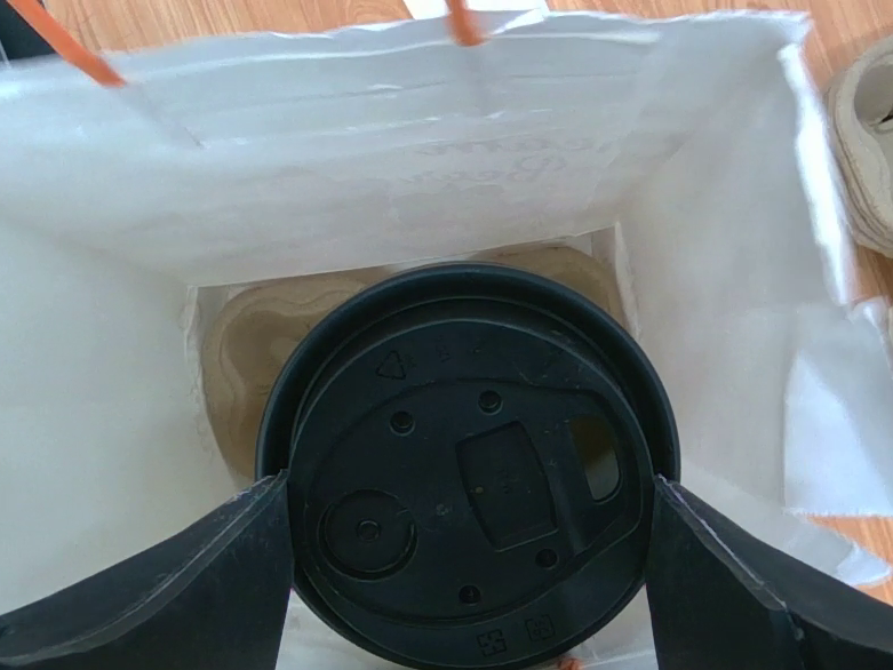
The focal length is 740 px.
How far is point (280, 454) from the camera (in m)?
0.149
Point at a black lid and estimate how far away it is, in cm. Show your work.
Position in the image: (473, 472)
Edges: (398, 662), (526, 274)
Size in pixels = √((526 - 398)² + (662 - 274)²) = 409 px
Actual size ≈ 8.1 cm
Depth = focal length × actual size / size in pixels = 740 × 8.1 / 409 = 14.7 cm
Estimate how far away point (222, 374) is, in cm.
37.0
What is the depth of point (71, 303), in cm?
25.0
